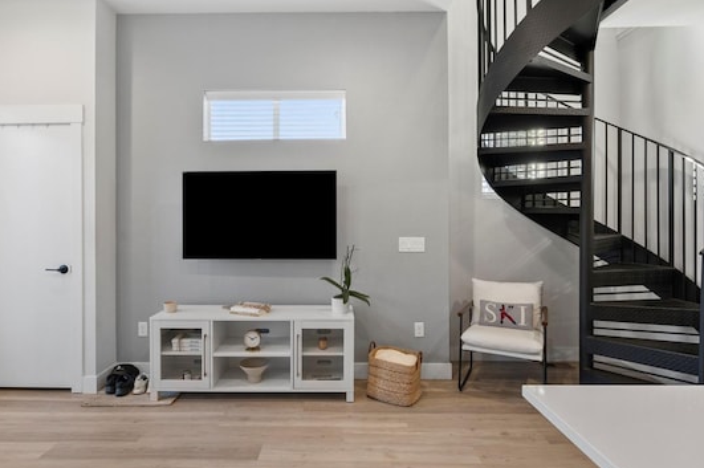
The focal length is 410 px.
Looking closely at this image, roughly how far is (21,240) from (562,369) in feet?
15.1

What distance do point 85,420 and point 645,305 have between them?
391 cm

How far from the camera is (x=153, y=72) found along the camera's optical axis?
3394mm

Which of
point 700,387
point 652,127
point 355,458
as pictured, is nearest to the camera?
point 700,387

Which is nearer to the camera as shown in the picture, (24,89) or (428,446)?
(428,446)

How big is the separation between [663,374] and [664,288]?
0.65 meters

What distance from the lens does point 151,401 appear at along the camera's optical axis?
299 centimetres

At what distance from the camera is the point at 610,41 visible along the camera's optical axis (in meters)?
4.01

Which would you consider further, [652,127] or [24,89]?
[652,127]

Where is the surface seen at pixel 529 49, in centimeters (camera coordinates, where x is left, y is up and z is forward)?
(-102, 106, 241)

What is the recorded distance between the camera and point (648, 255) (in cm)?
364

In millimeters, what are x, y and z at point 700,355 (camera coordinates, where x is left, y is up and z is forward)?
(-2039, -715, 2530)

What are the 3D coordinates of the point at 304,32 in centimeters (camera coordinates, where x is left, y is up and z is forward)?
(40, 168, 342)

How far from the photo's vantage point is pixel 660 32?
3.64 metres

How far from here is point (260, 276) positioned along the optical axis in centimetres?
345

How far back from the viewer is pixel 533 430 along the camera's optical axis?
8.73 ft

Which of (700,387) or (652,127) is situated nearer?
(700,387)

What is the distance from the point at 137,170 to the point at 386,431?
2791 mm

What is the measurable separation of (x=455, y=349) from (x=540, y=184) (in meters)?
1.71

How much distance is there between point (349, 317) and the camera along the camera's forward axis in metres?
3.09

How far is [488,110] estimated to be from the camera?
2765 mm

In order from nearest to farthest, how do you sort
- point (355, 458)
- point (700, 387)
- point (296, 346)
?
point (700, 387)
point (355, 458)
point (296, 346)

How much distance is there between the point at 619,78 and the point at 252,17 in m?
3.42
